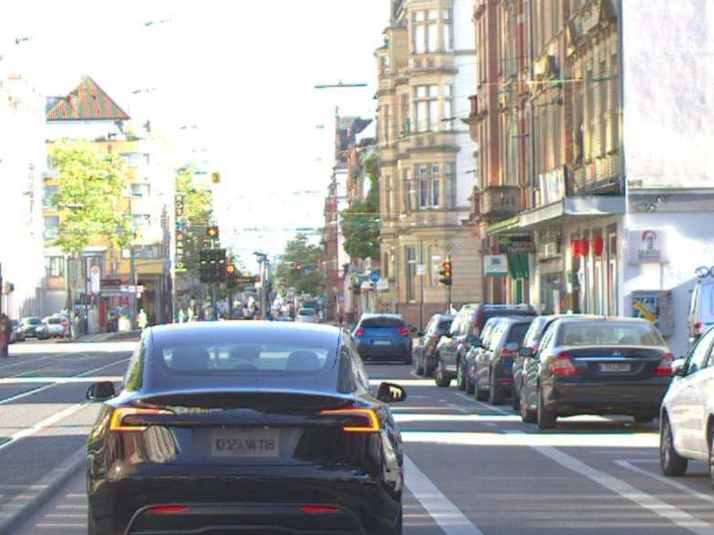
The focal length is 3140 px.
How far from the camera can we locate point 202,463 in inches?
673

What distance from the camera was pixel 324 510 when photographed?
55.3 feet

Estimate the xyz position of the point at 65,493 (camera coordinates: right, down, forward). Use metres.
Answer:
(-2.23, 1.72, 24.02)

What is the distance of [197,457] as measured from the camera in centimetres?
1723

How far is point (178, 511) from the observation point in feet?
55.5

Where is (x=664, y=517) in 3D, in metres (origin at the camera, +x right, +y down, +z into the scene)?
(2.19, 1.77, 22.34)

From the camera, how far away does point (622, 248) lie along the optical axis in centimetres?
7687

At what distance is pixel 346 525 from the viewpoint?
56.3ft

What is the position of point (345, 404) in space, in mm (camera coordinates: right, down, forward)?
(-67, 758, 17455)

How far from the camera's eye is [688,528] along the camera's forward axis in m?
21.3

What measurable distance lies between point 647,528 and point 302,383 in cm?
464

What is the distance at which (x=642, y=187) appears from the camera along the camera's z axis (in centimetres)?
7111

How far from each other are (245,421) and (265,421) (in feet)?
0.38

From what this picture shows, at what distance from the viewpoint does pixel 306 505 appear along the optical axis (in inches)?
676
